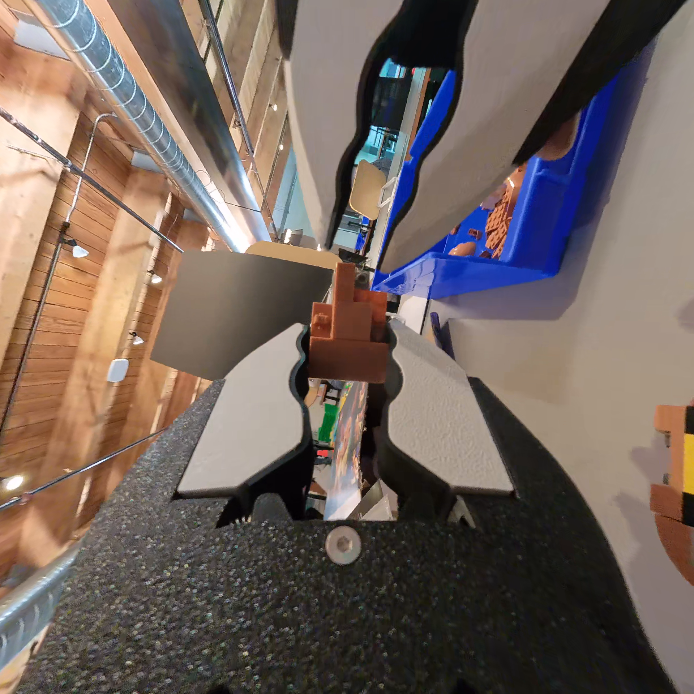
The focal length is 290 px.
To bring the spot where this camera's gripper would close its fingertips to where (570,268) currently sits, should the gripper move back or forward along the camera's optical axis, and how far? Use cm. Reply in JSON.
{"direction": "forward", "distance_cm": 6.7}

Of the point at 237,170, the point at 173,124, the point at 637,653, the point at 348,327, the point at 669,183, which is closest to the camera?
the point at 637,653

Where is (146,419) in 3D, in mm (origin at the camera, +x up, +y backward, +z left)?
(-1075, -4299, 2954)

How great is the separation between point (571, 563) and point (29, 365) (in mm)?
3886

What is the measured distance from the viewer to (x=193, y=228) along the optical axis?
4.489m

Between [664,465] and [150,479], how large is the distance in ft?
0.651

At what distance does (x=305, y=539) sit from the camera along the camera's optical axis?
50mm

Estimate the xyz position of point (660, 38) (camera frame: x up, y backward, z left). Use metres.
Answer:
(0.196, -0.185, -0.199)

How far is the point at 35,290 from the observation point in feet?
8.280

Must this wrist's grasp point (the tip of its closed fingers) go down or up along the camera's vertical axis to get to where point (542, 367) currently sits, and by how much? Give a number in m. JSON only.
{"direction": "down", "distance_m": 0.024}

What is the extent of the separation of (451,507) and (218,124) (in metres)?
3.852

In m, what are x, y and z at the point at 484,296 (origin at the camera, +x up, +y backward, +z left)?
(0.056, -0.321, -0.152)

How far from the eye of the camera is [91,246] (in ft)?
9.717

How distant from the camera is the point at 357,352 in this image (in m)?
0.117

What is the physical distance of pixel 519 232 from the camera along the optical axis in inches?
7.83

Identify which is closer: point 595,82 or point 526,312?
point 595,82

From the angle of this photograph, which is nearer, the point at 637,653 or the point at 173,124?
the point at 637,653

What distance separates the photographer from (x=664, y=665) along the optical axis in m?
0.115

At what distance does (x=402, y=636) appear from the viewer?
0.040 meters

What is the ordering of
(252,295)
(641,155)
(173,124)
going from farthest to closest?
1. (173,124)
2. (252,295)
3. (641,155)

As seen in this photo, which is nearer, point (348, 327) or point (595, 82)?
point (595, 82)

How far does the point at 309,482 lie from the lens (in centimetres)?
8.2

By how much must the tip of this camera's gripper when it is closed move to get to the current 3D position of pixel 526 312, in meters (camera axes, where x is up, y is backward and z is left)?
(0.019, -0.101, -0.152)

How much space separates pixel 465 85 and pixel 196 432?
0.113 meters

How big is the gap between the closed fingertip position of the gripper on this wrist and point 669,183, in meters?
0.194

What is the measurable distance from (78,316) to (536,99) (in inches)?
161.08

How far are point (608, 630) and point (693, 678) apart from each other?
13.4cm
